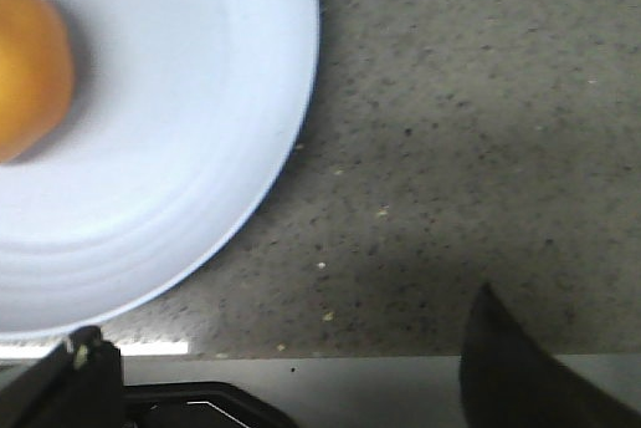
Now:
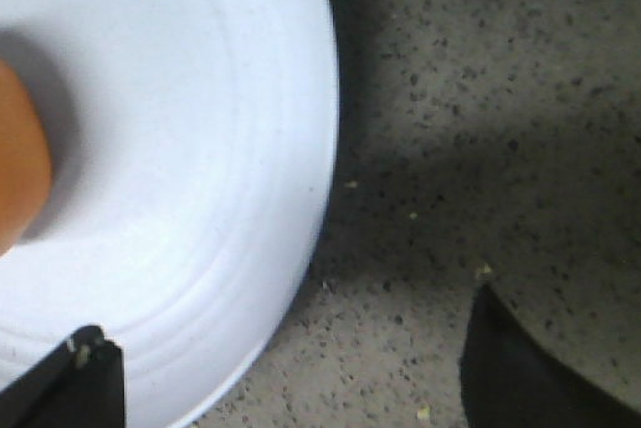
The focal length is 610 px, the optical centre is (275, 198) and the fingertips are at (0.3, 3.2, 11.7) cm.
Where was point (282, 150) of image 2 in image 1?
[258, 110]
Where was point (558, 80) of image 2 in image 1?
[439, 94]
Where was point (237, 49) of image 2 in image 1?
[233, 38]
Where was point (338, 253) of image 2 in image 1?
[281, 196]
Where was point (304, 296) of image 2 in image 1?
[251, 226]
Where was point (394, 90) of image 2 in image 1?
[336, 86]
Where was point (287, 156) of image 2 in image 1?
[261, 113]
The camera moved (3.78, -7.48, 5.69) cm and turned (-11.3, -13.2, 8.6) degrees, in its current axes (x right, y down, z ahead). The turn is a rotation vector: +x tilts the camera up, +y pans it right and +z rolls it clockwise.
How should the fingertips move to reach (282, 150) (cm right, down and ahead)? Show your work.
Same point in image 1: (258, 110)
Lens distortion: small
With the camera's turn undone = (258, 110) rotated by (11.3, 13.2, -8.6) degrees = (379, -28)
Parallax in y = -28 - 150 = -178 px
Pixels from centre = -28 - 198 = -226 px
Depth = (focal length * move down - pixels from centre * move ahead) / parallax = (610 * (-7.48) - (-226) * 5.69) / (-178) = (-4562.8 - (-1285.94)) / (-178) = -3276.86 / (-178) = 18.4 cm
Right of the camera = (x - centre x) * depth / focal length = (282 - 275) * 18.4 / 610 = 0.2 cm
Down from the camera = (y - centre y) * depth / focal length = (150 - 198) * 18.4 / 610 = -1.4 cm
From the fingertips = (right, down, depth) - fingertips = (0.2, -1.4, 18.4) - (0.3, 3.2, 11.7) = (-0.1, -4.6, 6.7) cm
Would closing now pinch that exact spot? no
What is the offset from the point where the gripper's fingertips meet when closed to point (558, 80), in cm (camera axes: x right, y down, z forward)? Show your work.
Same point in image 1: (439, 94)
Lens distortion: small
With the camera's turn undone = (439, 94) rotated by (11.3, 13.2, -8.6) degrees = (588, -93)
Parallax in y = -93 - 80 = -173 px
Pixels from centre = -93 - 198 = -291 px
Depth = (focal length * move down - pixels from centre * move ahead) / parallax = (610 * (-7.48) - (-291) * 5.69) / (-173) = (-4562.8 - (-1655.79)) / (-173) = -2907.01 / (-173) = 16.8 cm
Right of the camera = (x - centre x) * depth / focal length = (558 - 275) * 16.8 / 610 = 7.8 cm
Down from the camera = (y - centre y) * depth / focal length = (80 - 198) * 16.8 / 610 = -3.2 cm
From the fingertips = (right, down, depth) - fingertips = (7.8, -3.2, 16.8) - (0.3, 3.2, 11.7) = (7.5, -6.4, 5.1) cm
Would closing now pinch that exact spot? no
